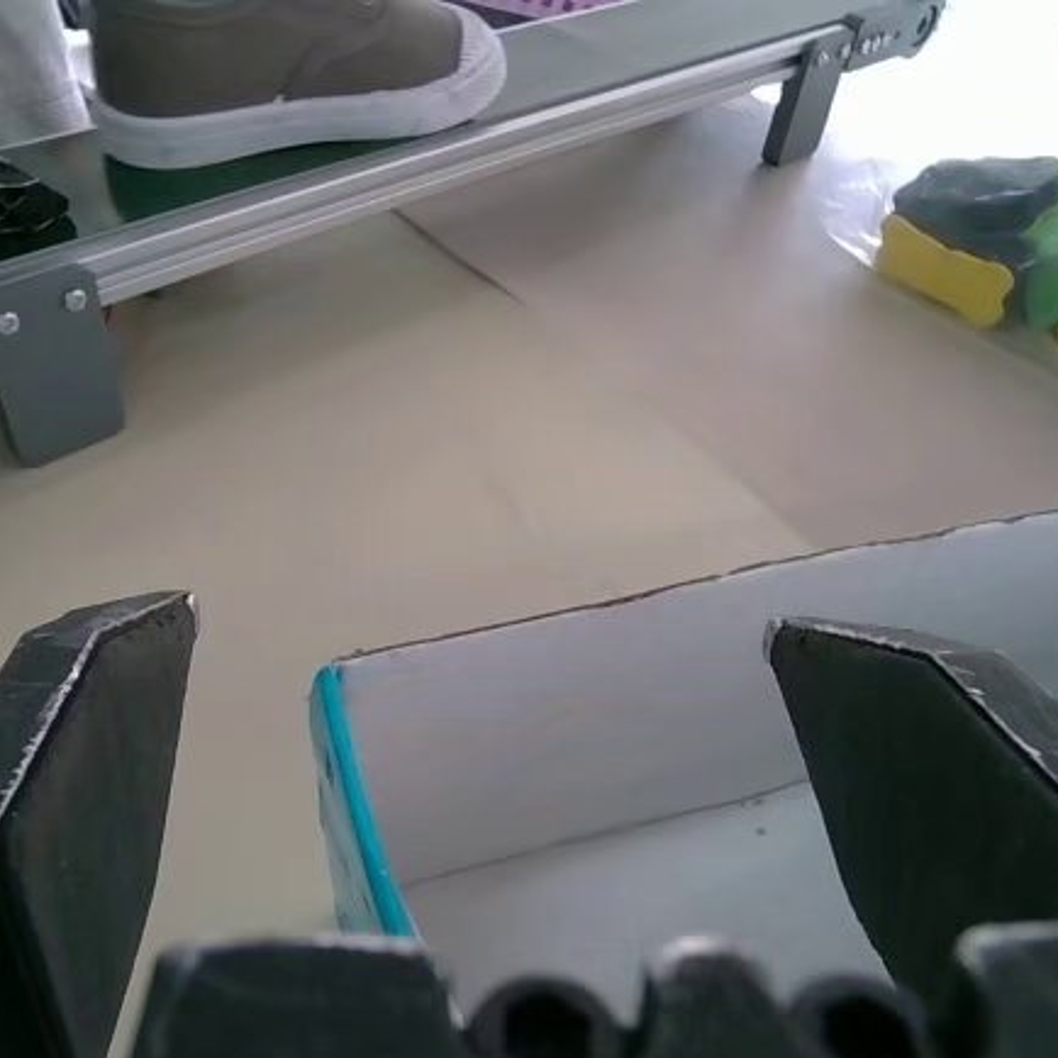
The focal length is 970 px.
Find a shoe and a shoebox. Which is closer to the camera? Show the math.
Shoe: at (210, 84), depth ~ 35.0 cm
Shoebox: at (561, 793), depth ~ 21.8 cm
Compare the depths: 21.8 < 35.0
Answer: shoebox
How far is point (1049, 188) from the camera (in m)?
0.404
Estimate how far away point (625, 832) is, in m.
0.239
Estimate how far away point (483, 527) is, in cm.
33.3
